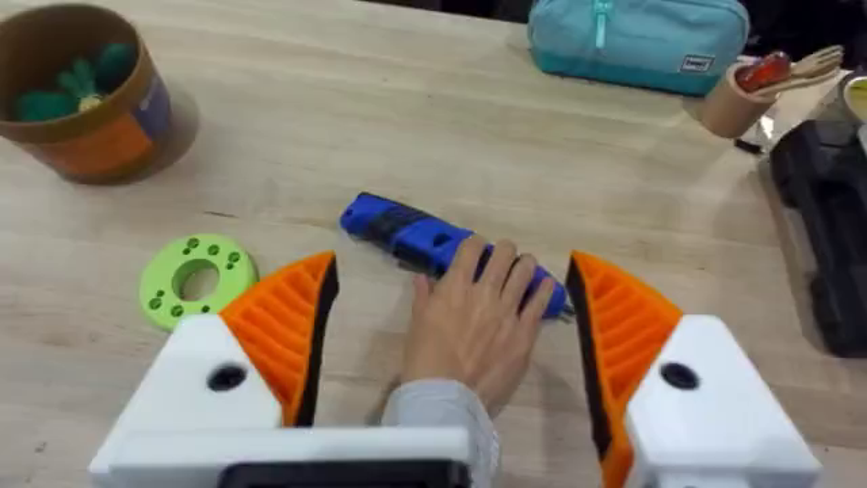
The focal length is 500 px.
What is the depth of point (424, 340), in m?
0.355
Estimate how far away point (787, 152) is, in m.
0.510
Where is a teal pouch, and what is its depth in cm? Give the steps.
Pixel: (664, 45)
Edge pixels: (531, 48), (743, 48)
Apparent size = 743 - 531 = 212 px
Actual size ≈ 20.9 cm
Distance = focal length · actual size / apparent size = 500 · 20.9 / 212 = 49.3 cm
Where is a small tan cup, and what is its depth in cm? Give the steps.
Pixel: (733, 109)
Edge pixels: (716, 85), (754, 123)
Apparent size = √((754 - 716)² + (123 - 85)²) = 54 px
Actual size ≈ 5.6 cm
Distance = focal length · actual size / apparent size = 500 · 5.6 / 54 = 51.9 cm
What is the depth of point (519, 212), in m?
0.501
